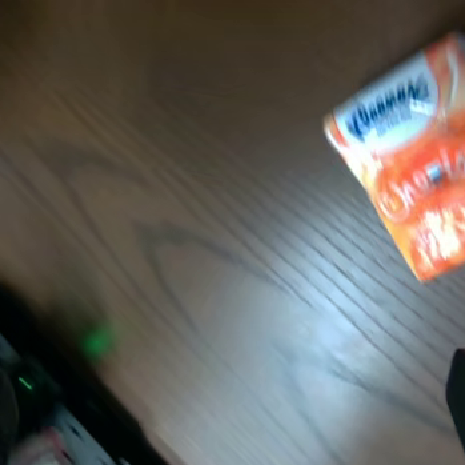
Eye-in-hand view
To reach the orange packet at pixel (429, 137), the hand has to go right.
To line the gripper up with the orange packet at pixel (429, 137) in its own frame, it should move 7.1 centimetres to the right and 4.1 centimetres up.
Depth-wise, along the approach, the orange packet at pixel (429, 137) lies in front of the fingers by 7.5 centimetres.
